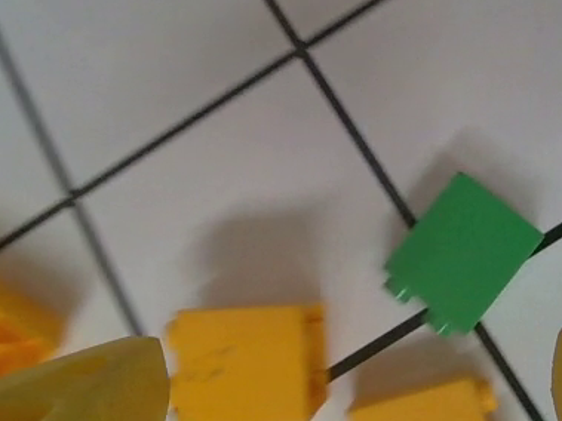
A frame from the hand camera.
From this photo, how wide is the green lego at x=467, y=246? -> 1.2 inches.
How far into the scene is the green lego at x=467, y=246, counting from the camera? -> 6.9 inches.
